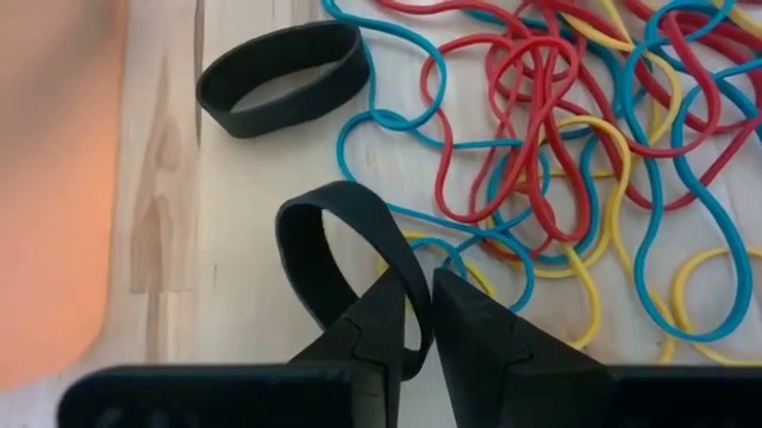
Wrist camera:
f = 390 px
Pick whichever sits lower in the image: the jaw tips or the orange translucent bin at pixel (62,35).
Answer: In the image, the jaw tips appear lower than the orange translucent bin at pixel (62,35).
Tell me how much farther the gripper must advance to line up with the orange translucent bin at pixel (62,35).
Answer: I'd say 0.063 meters.
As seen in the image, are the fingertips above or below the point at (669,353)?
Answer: In the image, the fingertips are above the point at (669,353).
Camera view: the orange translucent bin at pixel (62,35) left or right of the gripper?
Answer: Left.
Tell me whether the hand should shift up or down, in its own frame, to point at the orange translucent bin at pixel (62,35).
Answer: The gripper should go up.
